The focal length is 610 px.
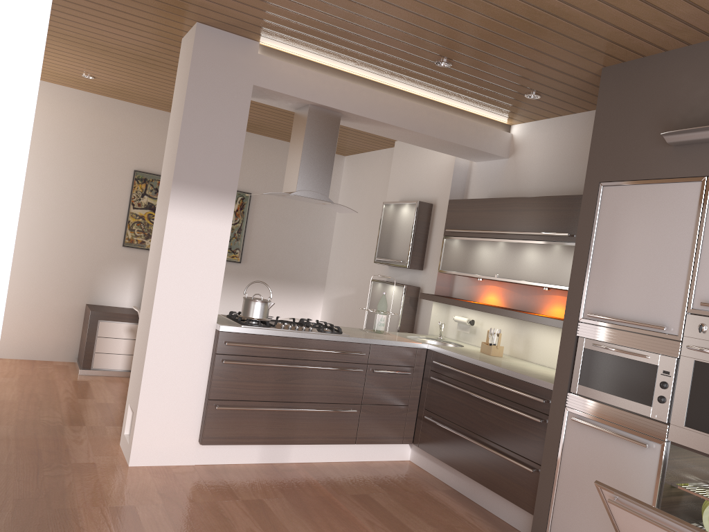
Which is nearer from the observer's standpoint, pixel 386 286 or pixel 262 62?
pixel 262 62

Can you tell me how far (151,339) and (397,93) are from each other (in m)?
2.39

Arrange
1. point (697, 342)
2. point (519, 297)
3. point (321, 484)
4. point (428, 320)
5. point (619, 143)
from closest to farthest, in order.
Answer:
point (697, 342) → point (619, 143) → point (321, 484) → point (519, 297) → point (428, 320)

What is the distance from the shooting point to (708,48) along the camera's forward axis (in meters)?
2.89

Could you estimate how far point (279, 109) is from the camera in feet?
18.4

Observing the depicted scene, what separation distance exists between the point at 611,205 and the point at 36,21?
3319 mm

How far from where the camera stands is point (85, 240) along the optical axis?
6.19 metres

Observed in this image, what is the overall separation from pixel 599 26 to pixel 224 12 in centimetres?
200

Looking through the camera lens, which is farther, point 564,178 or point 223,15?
point 564,178

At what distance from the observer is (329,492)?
12.3 feet

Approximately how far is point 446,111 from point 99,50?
2638mm

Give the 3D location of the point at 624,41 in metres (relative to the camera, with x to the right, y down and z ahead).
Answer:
(1.34, -1.11, 3.04)

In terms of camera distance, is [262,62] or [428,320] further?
[428,320]

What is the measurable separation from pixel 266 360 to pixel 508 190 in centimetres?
232

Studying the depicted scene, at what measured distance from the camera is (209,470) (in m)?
3.83

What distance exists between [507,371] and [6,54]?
12.3 feet

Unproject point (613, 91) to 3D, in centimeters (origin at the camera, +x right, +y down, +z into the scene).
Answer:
(141, -95, 334)

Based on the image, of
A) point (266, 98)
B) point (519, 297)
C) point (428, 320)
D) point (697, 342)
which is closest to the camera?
point (697, 342)

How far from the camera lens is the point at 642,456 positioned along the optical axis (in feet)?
9.55

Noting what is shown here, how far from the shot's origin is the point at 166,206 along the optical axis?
3.74m

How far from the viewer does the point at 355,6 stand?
3.12 m

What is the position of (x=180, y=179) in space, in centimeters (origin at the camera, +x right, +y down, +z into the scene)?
(-105, -52, 371)

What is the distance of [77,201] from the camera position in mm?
6124
